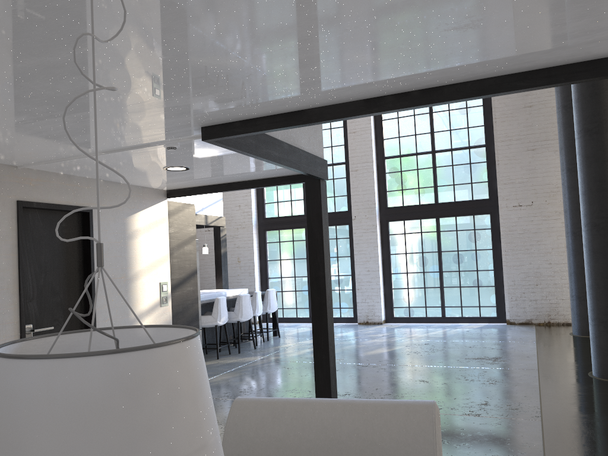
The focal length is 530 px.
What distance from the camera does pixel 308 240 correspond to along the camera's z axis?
16.1ft

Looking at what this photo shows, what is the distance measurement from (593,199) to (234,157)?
4062 millimetres

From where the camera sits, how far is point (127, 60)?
6.93ft

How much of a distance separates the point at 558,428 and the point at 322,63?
3.60 meters

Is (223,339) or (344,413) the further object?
(223,339)

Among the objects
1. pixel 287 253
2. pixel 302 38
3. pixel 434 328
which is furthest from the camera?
pixel 287 253

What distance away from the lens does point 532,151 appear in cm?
1014

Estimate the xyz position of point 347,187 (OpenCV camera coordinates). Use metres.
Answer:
(0.97, -1.10, 11.87)

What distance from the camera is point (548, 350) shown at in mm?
7450

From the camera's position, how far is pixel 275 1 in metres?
1.69

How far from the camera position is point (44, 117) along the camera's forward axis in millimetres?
2821

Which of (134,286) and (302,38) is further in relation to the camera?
(134,286)

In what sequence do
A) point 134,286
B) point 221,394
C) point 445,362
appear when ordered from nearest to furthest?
point 134,286
point 221,394
point 445,362

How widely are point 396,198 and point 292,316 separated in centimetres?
366

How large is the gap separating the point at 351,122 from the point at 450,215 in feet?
9.67

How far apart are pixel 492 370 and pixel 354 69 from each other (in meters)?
5.12

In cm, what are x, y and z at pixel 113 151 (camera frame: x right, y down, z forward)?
(-134, -60, 369)

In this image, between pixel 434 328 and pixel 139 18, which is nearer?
pixel 139 18

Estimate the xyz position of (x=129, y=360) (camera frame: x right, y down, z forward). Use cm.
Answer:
(-25, 18, 77)

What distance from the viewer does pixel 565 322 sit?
9.84 metres

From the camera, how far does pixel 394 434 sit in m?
2.29

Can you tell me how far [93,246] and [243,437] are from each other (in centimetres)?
289

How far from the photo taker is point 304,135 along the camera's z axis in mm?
4631
